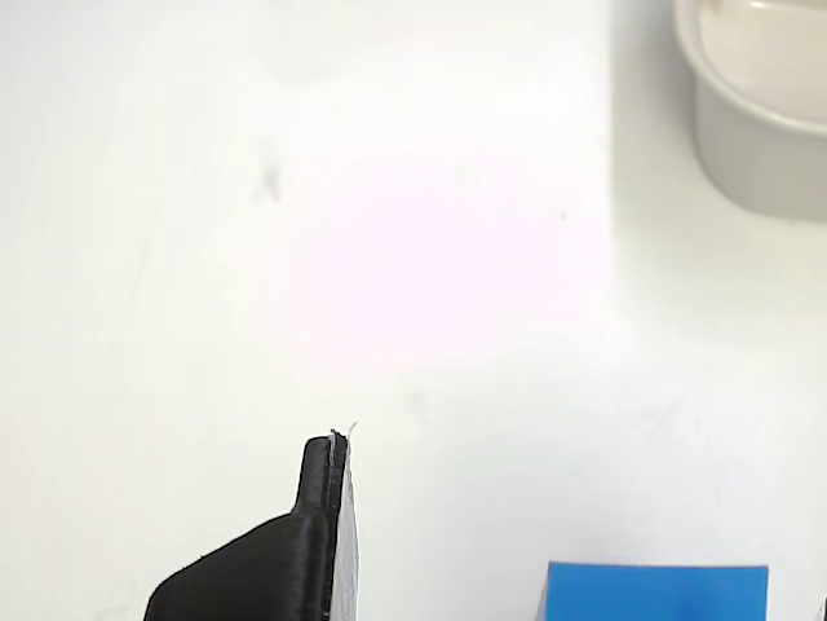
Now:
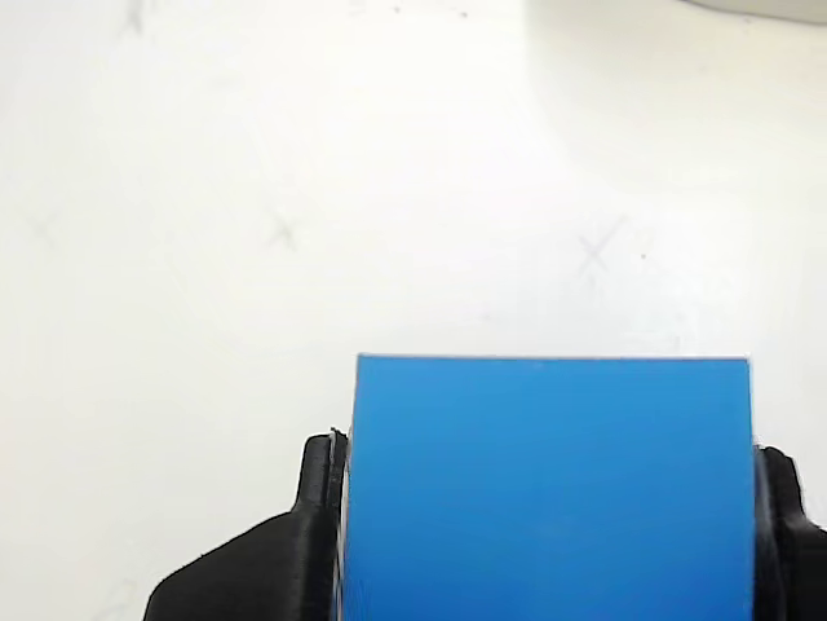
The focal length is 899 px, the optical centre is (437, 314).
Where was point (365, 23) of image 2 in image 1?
[482, 224]
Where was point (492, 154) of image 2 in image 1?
[583, 350]
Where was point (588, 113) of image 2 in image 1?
[659, 316]
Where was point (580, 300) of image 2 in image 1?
[644, 470]
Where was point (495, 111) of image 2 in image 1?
[587, 313]
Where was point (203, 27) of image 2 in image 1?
[343, 212]
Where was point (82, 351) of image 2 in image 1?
[248, 486]
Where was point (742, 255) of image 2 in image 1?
[767, 436]
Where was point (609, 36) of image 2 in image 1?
[679, 247]
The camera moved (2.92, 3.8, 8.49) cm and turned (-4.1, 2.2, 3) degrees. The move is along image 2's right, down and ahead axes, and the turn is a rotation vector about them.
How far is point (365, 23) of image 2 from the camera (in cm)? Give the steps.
Same point in image 1: (482, 224)
Lens distortion: too large to triangulate
Depth by eye ~ 31.6 cm
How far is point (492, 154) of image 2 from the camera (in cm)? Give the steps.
Same point in image 1: (583, 350)
Lens distortion: small
With the camera's turn undone = (583, 350) rotated by (4.1, -2.2, -3) degrees = (548, 279)
Disparity in y = 279 - 154 = 125 px
Pixels from centre = 279 - 314 = -35 px
Depth = (focal length * move down - pixels from centre * move ahead) / disparity = (899 * 3.8 - (-35) * 8.49) / 125 = (3416.2 - (-297.15)) / 125 = 3713.35 / 125 = 29.7 cm
